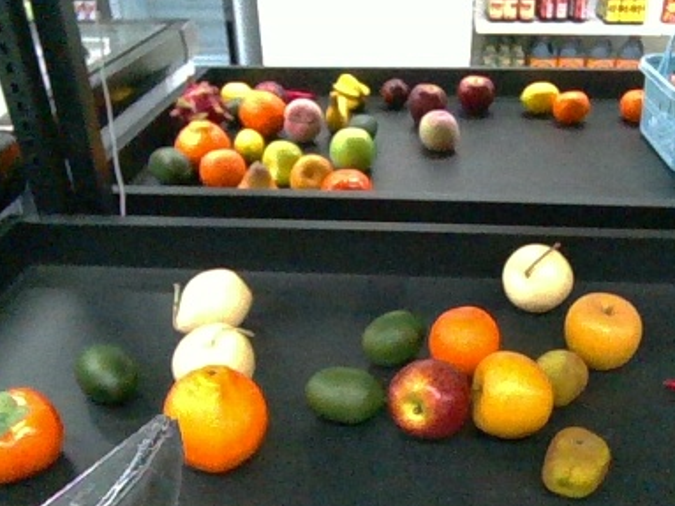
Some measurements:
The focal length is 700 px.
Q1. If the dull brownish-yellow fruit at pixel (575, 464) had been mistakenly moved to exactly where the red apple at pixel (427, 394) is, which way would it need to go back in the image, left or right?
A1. right

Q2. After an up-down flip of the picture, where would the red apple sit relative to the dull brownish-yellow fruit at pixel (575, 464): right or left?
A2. left

